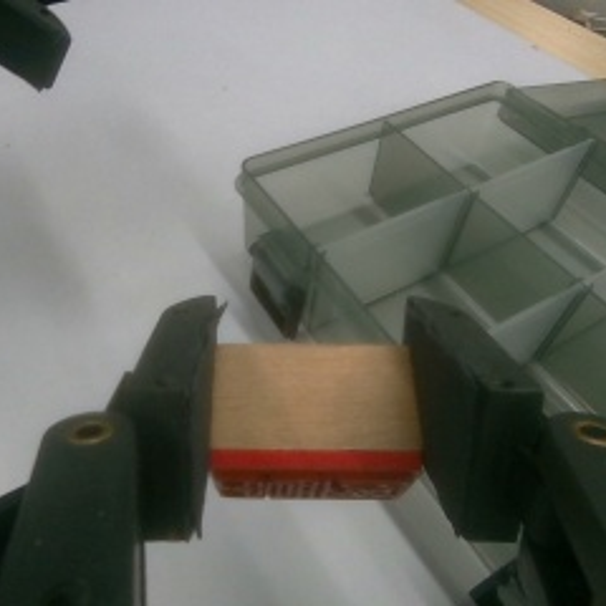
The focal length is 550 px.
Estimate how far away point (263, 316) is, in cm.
20.3
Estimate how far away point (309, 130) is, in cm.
28.0
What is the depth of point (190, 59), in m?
0.32
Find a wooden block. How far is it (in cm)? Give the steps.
Position in the image: (316, 438)
Edge pixels: (315, 495), (318, 346)
Apparent size = √((318 − 315)² + (495 − 346)²) = 149 px
Physical size ≈ 2.3 cm
Depth = focal length × physical size ÷ apparent size = 550 × 2.3 ÷ 149 = 8.5 cm
